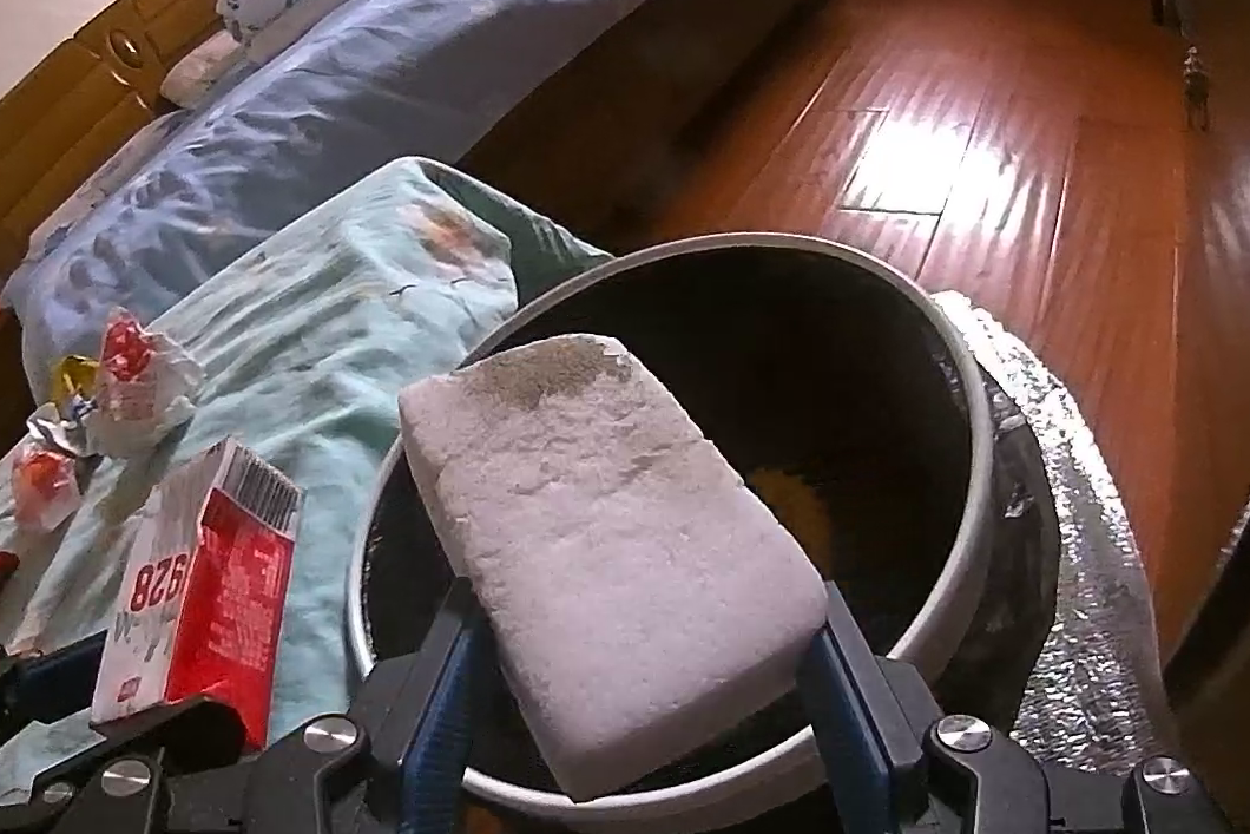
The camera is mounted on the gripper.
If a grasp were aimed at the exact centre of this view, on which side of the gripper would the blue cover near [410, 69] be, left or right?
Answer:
left
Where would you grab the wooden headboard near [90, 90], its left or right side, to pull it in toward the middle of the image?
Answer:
right
